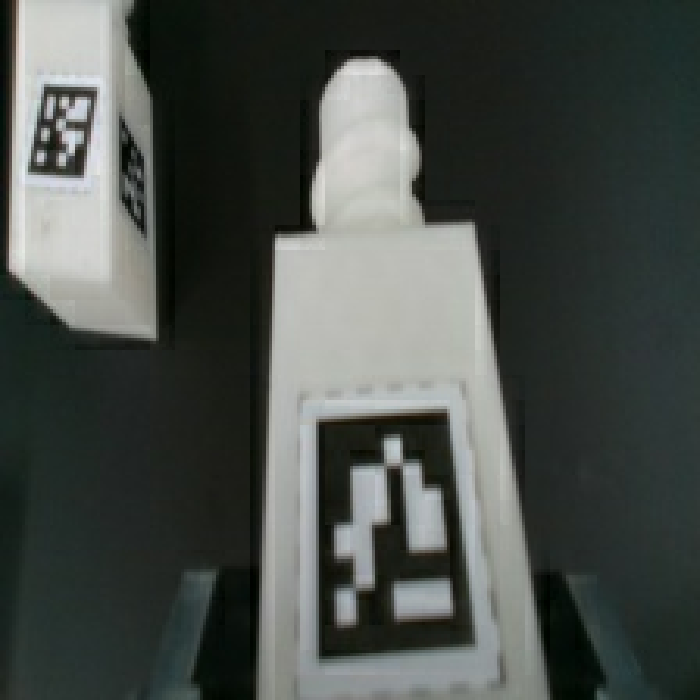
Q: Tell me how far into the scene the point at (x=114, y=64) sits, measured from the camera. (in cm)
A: 17.6 centimetres.
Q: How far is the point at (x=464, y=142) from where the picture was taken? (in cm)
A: 20.0 centimetres.
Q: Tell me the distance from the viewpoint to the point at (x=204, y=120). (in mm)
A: 207 millimetres.
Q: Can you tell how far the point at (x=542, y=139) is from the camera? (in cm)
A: 19.9 centimetres.
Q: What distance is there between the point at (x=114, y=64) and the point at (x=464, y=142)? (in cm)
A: 13.3 centimetres.
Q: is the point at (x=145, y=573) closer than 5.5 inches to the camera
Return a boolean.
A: False
